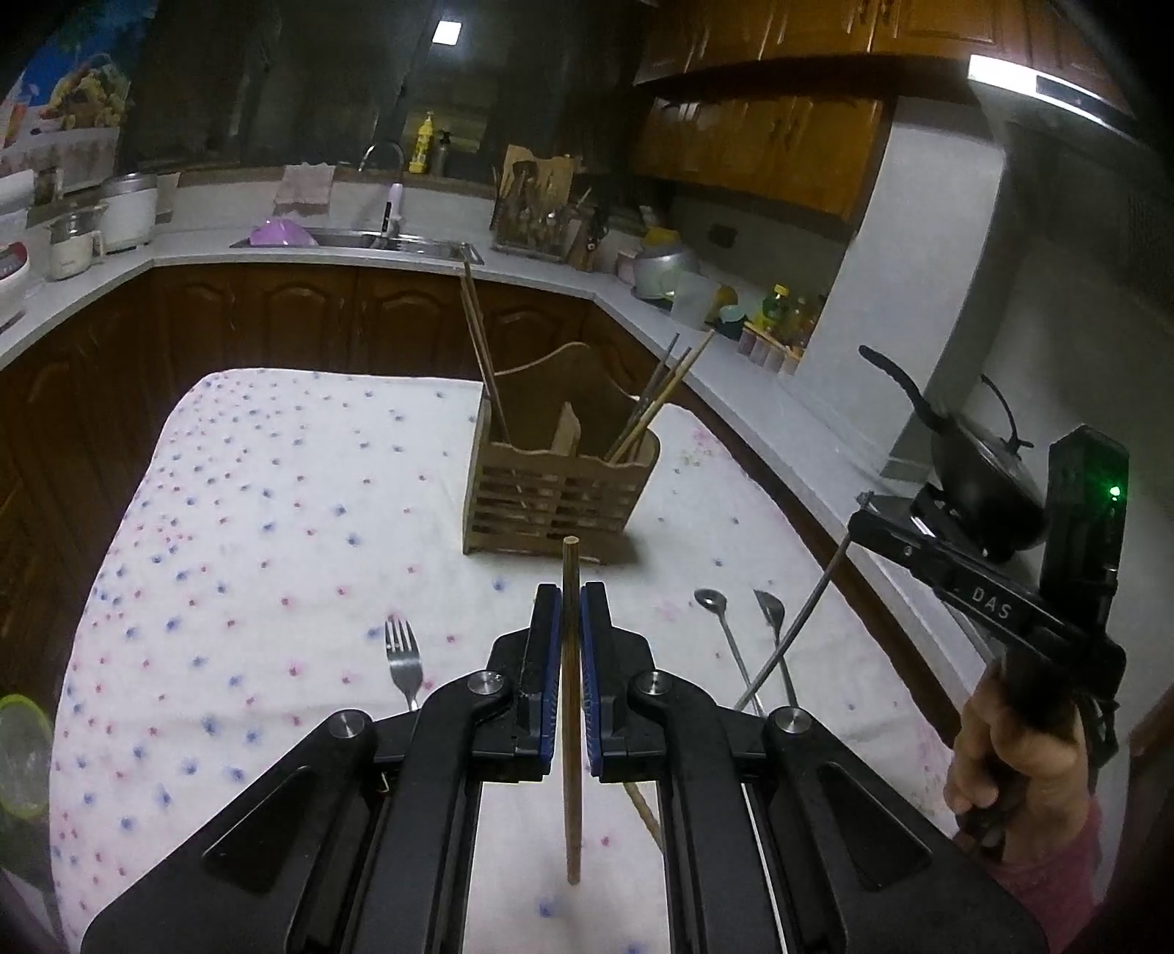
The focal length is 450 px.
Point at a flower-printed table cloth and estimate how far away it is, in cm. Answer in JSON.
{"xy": [295, 511], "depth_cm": 36.6}
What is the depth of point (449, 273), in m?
1.171
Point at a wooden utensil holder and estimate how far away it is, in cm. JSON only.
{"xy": [527, 494], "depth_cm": 37.1}
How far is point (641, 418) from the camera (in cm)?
38.8
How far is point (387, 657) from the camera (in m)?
0.289
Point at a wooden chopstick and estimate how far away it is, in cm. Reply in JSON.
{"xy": [687, 362], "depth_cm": 38.6}
